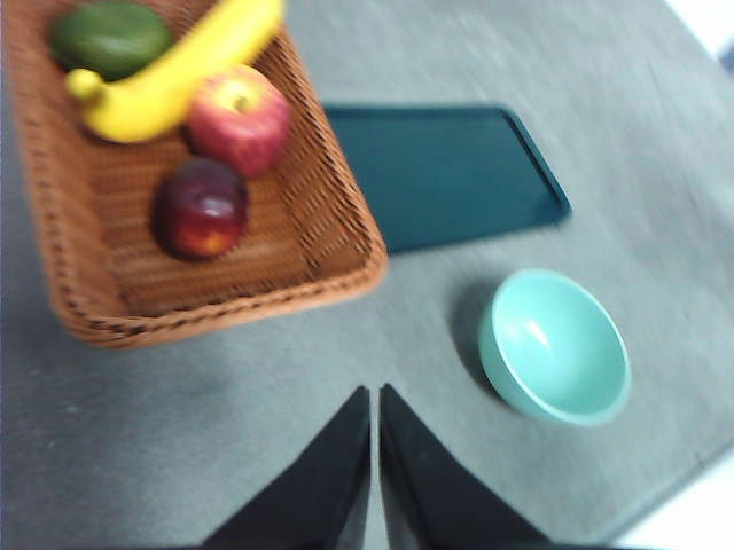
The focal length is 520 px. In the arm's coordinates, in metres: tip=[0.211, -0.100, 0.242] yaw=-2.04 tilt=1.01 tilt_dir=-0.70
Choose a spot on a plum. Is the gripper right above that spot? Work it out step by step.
Plum: at (201, 206)
Spot straight below the gripper: (245, 545)
Gap right in the picture ≈ -0.060 m
Gap up in the picture ≈ 0.168 m
Picture right, in the arm's axes = (cos(yaw), sin(yaw)) = (cos(-2.04), sin(-2.04)) = (-0.452, -0.892)
Picture up, in the arm's axes = (-sin(yaw), cos(yaw)) = (0.892, -0.452)
Move = gap right · picture right + gap up · picture up = -0.060 · (-0.452, -0.892) + 0.168 · (0.892, -0.452) = (0.177, -0.022) m
Goal = tip + move = (0.211, -0.100) + (0.177, -0.022) = (0.388, -0.122) m
Length of the move = √(0.177² + (-0.022)²) = 0.178 m
Lined up (within 0.02 m)? 0.178 ≥ 0.02, so no
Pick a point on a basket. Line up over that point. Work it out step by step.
Basket: at (334, 229)
Spot straight below the gripper: (245, 545)
Gap right in the picture ≈ 0.029 m
Gap up in the picture ≈ 0.199 m
Picture right, in the arm's axes = (cos(yaw), sin(yaw)) = (cos(-2.04), sin(-2.04)) = (-0.452, -0.892)
Picture up, in the arm's axes = (-sin(yaw), cos(yaw)) = (0.892, -0.452)
Move = gap right · picture right + gap up · picture up = 0.029 · (-0.452, -0.892) + 0.199 · (0.892, -0.452) = (0.164, -0.116) m
Goal = tip + move = (0.211, -0.100) + (0.164, -0.116) = (0.375, -0.216) m
Length of the move = √(0.164² + (-0.116)²) = 0.201 m
Lined up before the move (within 0.02 m)? 0.201 ≥ 0.02, so no
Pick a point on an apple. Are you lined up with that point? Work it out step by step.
Apple: at (239, 118)
Spot straight below the gripper: (245, 545)
Gap right in the picture ≈ -0.050 m
Gap up in the picture ≈ 0.242 m
Picture right, in the arm's axes = (cos(yaw), sin(yaw)) = (cos(-2.04), sin(-2.04)) = (-0.452, -0.892)
Picture up, in the arm's axes = (-sin(yaw), cos(yaw)) = (0.892, -0.452)
Move = gap right · picture right + gap up · picture up = -0.050 · (-0.452, -0.892) + 0.242 · (0.892, -0.452) = (0.238, -0.065) m
Goal = tip + move = (0.211, -0.100) + (0.238, -0.065) = (0.449, -0.165) m
Length of the move = √(0.238² + (-0.065)²) = 0.247 m
Lined up (within 0.02 m)? 0.247 ≥ 0.02, so no
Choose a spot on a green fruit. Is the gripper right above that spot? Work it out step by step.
Green fruit: at (110, 34)
Spot straight below the gripper: (245, 545)
Gap right in the picture ≈ -0.144 m
Gap up in the picture ≈ 0.299 m
Picture right, in the arm's axes = (cos(yaw), sin(yaw)) = (cos(-2.04), sin(-2.04)) = (-0.452, -0.892)
Picture up, in the arm's axes = (-sin(yaw), cos(yaw)) = (0.892, -0.452)
Move = gap right · picture right + gap up · picture up = -0.144 · (-0.452, -0.892) + 0.299 · (0.892, -0.452) = (0.332, -0.007) m
Goal = tip + move = (0.211, -0.100) + (0.332, -0.007) = (0.543, -0.107) m
Length of the move = √(0.332² + (-0.007)²) = 0.332 m
Lined up (within 0.02 m)? 0.332 ≥ 0.02, so no
